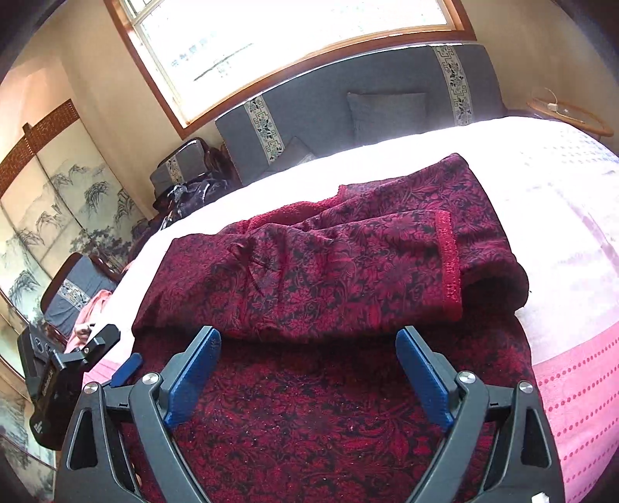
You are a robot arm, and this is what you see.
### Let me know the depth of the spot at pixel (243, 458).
115 millimetres

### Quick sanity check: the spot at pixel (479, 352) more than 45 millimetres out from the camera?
Yes

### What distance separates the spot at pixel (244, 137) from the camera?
1181 millimetres

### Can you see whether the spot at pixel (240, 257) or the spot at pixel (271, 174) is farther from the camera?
The spot at pixel (271, 174)

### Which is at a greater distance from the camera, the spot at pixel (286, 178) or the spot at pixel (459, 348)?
The spot at pixel (286, 178)

